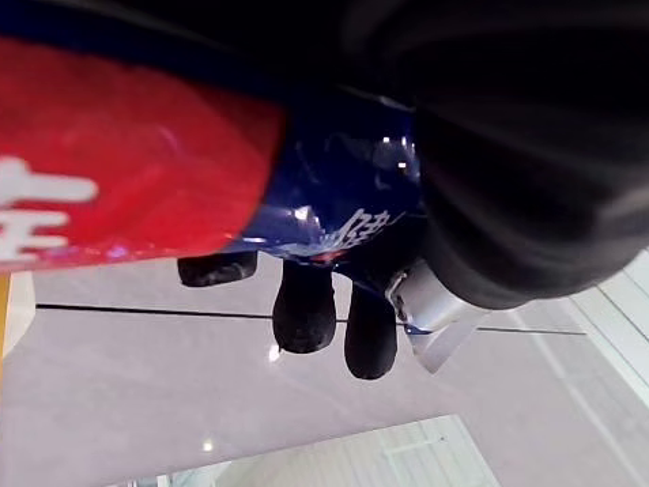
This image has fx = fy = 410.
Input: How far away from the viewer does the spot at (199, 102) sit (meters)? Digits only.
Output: 0.068
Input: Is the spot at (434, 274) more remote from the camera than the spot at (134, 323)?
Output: No
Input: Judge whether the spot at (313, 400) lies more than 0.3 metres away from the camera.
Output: Yes
